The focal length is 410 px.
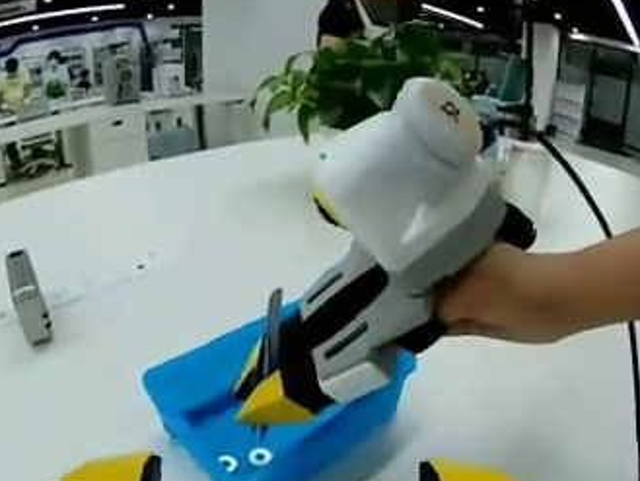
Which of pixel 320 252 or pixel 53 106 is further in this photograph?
pixel 53 106

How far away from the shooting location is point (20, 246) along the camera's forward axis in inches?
22.08

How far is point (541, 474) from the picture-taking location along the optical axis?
0.797 ft

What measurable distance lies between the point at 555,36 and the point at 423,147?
6.047 meters

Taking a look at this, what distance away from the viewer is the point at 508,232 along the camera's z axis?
7.23 inches

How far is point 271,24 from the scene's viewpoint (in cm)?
268.6

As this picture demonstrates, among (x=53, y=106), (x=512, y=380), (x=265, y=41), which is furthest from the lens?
(x=53, y=106)

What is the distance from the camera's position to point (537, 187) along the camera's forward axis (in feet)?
2.229

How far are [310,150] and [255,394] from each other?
97.2 centimetres

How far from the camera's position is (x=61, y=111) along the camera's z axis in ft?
10.532

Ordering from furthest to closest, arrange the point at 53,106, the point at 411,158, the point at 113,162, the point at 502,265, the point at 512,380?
the point at 53,106, the point at 113,162, the point at 512,380, the point at 502,265, the point at 411,158

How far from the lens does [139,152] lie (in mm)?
2364

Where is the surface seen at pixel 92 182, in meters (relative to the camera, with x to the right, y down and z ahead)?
(-0.545, -0.147, 0.875)

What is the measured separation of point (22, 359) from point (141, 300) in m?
0.158

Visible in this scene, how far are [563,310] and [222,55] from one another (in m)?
3.386

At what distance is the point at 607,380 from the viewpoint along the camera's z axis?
327 mm

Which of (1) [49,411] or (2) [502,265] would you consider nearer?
(2) [502,265]

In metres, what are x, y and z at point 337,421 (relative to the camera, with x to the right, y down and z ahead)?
(0.013, 0.118, 0.249)

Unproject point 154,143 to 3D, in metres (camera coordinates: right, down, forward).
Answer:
(-1.424, -0.860, 3.295)

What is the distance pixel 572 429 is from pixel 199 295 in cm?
41.5

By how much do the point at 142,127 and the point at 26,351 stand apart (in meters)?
2.316

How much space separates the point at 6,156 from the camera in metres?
3.220

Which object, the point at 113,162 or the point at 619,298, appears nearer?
the point at 619,298
